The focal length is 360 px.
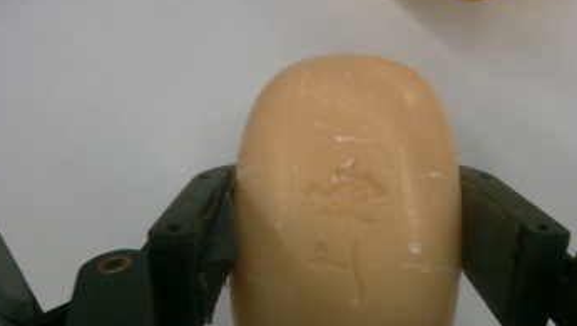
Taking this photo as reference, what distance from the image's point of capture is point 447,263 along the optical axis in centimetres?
8.0

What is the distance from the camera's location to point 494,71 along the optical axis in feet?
0.516

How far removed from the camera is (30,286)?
0.150m

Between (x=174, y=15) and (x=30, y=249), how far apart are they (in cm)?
12.2

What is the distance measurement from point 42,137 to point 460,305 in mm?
189

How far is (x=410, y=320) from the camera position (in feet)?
0.249

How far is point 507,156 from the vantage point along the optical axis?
14.6 centimetres

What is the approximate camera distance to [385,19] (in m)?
0.170

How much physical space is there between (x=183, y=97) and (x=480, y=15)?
143 millimetres

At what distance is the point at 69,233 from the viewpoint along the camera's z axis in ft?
0.507

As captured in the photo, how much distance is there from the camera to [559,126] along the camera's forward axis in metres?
0.148

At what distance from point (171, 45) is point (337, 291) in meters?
0.145

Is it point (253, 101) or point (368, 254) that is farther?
point (253, 101)

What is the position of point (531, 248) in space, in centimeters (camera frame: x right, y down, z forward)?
(4.5, 1.6, 6.4)

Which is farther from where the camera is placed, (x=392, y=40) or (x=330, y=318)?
(x=392, y=40)

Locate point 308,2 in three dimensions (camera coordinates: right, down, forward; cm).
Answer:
(1.0, -7.8, 17.6)

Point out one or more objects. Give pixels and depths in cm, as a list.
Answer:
- peach soap bar [347,216]: 7.7 cm

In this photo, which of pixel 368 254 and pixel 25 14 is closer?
pixel 368 254
